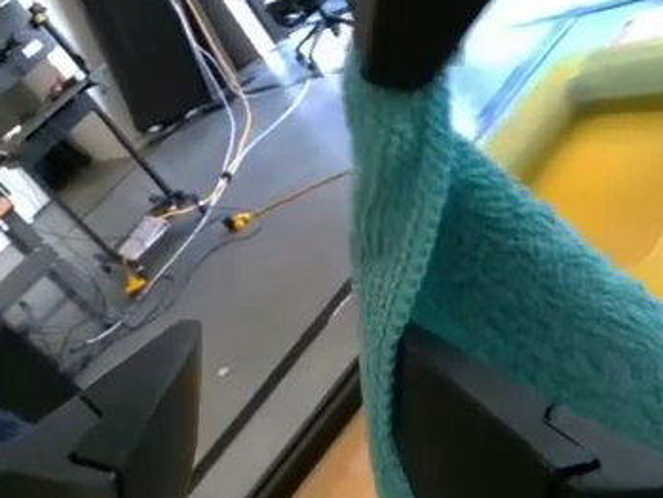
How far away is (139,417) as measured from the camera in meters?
0.067

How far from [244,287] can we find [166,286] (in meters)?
0.636

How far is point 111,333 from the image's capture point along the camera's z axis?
2921 millimetres

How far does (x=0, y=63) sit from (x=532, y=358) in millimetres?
3505

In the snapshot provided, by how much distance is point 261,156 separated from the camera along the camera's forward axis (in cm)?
364.4

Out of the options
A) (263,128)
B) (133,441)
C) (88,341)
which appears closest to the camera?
(133,441)

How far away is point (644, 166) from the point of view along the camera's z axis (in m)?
0.543

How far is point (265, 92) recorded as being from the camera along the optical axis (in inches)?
179.67

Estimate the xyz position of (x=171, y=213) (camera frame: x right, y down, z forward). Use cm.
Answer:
(-88.2, -19.3, 330.5)

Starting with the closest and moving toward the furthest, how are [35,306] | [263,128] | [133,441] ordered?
[133,441], [35,306], [263,128]

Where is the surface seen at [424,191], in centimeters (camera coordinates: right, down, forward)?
(1.3, -0.8, 9.3)

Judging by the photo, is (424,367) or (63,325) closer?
(424,367)

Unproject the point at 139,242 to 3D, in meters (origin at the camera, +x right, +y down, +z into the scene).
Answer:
(-1.042, -0.036, 3.228)

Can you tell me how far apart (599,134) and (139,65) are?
4.293 metres

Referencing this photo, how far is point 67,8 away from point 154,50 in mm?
691

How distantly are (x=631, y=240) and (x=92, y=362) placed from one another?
9.059ft

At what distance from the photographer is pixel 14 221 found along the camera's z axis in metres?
3.075

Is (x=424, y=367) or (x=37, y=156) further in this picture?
(x=37, y=156)

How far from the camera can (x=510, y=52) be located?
2.892m

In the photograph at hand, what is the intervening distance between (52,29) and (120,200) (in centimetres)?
140.0

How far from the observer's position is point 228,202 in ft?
11.141

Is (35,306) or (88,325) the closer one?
(88,325)

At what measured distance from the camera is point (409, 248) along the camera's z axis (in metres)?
0.094
